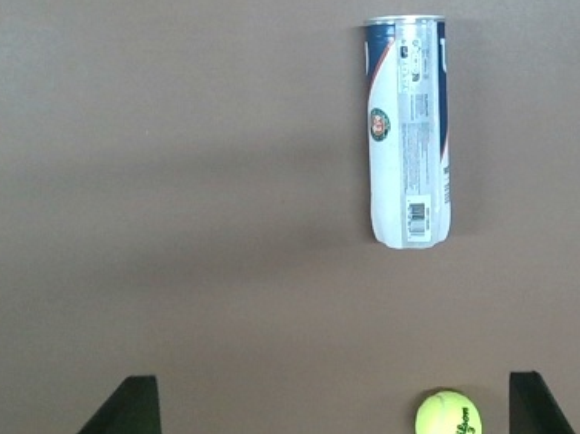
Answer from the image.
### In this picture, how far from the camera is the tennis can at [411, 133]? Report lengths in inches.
~20.7 in.

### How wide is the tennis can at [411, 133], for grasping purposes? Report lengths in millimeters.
~72 mm.

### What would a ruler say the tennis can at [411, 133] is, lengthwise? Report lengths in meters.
~0.205 m.

